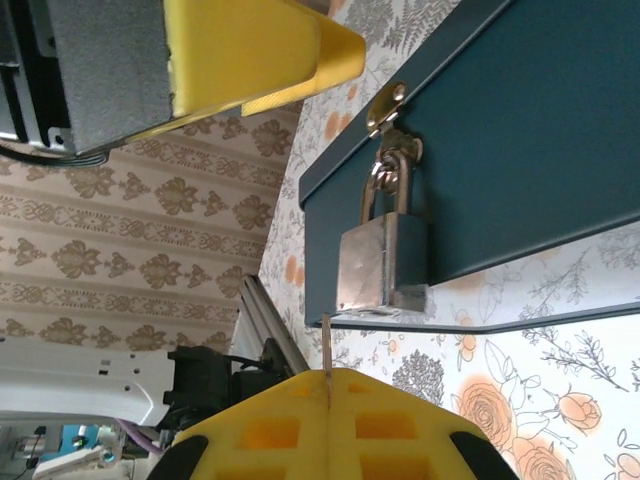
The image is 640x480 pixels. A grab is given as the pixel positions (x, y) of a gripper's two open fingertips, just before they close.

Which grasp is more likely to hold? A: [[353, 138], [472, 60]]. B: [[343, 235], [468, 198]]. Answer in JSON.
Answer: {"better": "B", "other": "misses"}

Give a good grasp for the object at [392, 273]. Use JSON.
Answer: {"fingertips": [[371, 362], [410, 93]]}

